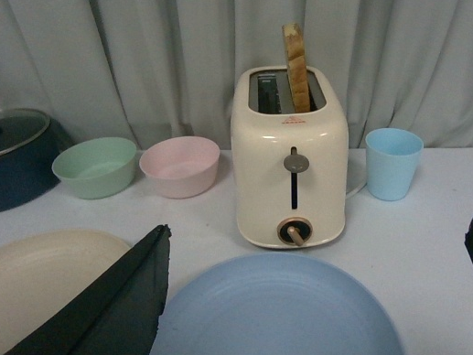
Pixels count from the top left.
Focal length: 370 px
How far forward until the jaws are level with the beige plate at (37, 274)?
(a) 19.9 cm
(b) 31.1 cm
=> (a)
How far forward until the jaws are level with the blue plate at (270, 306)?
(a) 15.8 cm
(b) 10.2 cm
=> (a)
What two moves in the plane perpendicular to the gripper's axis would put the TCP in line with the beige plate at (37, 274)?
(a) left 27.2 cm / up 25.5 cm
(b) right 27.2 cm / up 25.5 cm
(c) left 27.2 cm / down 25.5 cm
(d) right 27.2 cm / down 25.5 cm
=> (c)
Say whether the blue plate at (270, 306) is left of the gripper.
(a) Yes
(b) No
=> (a)
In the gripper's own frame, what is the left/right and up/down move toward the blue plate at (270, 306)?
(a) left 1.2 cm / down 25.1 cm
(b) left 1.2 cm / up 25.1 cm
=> (a)
